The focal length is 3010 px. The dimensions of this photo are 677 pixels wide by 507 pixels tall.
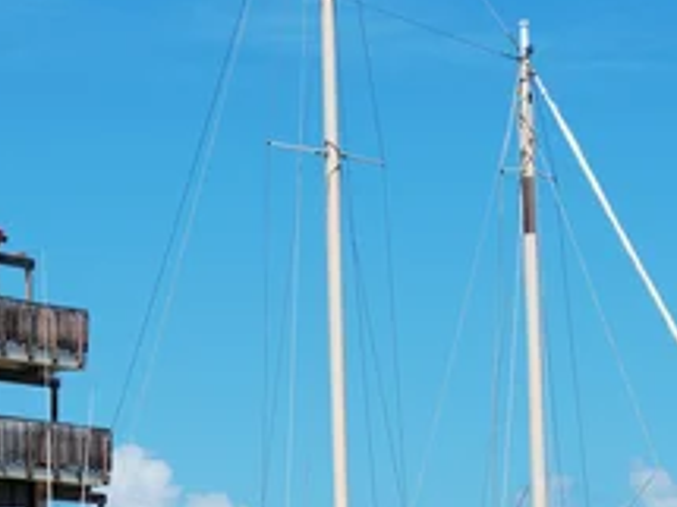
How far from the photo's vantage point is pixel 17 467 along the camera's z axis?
67428mm

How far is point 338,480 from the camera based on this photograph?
54.9m

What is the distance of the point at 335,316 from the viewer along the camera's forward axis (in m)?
55.5

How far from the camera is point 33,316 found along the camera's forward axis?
69.3 metres

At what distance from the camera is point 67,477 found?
226 ft

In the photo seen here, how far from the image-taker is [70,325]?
7032 centimetres

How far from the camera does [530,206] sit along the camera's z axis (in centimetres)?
5824

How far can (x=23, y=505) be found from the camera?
7010cm
